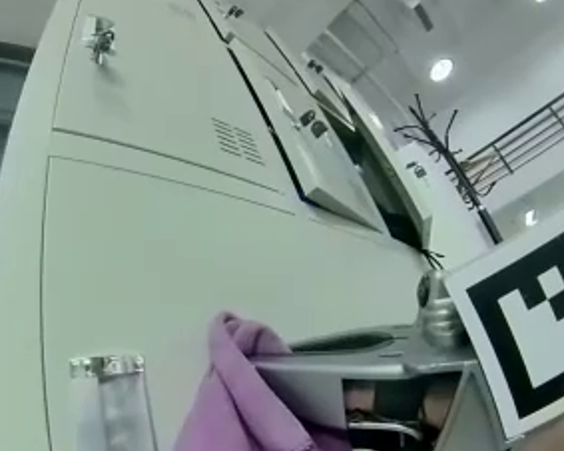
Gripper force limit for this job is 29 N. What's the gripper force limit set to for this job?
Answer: The gripper force limit is 29 N.
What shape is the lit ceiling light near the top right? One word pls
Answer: Round
For the log: distance between the spot at [441, 338] and the lockers at [158, 276]? Answer in cm. Answer in a sentence.
Answer: They're about 16.5 cm apart.
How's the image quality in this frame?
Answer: A bit soft, with wide-angle distortion
Is the cloth at [256, 416] nearer to the point the photo was taken from than the spot at [433, 100]? (Y/N)
Answer: Y
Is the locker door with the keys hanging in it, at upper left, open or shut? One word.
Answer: Shut
How far off is the lockers at [158, 276] from whoever took this picture? Answer in cm. Tell me briefly.
Answer: 18.6 cm.
